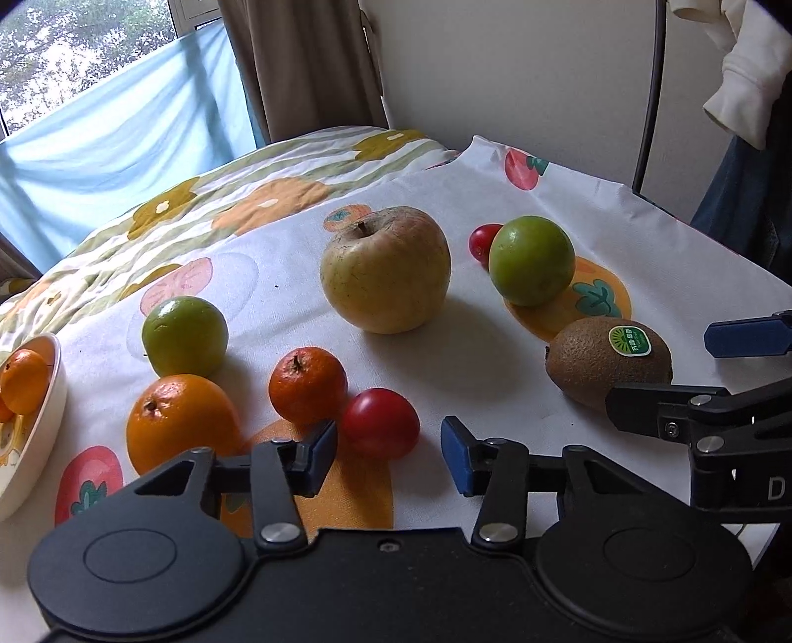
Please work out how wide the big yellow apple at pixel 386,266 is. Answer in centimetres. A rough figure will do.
7 centimetres
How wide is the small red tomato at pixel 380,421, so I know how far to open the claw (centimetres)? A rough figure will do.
3 centimetres
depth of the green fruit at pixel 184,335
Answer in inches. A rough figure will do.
7 inches
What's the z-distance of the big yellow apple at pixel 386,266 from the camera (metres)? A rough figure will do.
0.17 metres
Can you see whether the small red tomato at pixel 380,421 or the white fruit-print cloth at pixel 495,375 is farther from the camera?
the white fruit-print cloth
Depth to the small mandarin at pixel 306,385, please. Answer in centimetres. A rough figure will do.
16 centimetres
